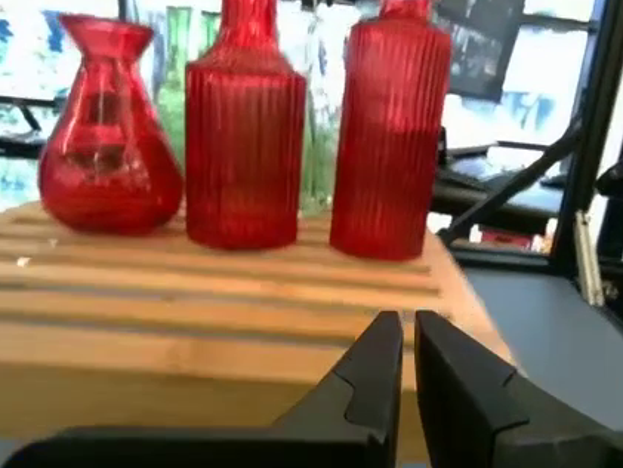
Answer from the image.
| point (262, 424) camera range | 13.5 centimetres |
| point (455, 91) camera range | 122.3 centimetres |
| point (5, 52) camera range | 344.0 centimetres |
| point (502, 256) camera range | 77.6 centimetres |
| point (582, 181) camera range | 70.0 centimetres |
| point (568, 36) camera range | 330.9 centimetres |
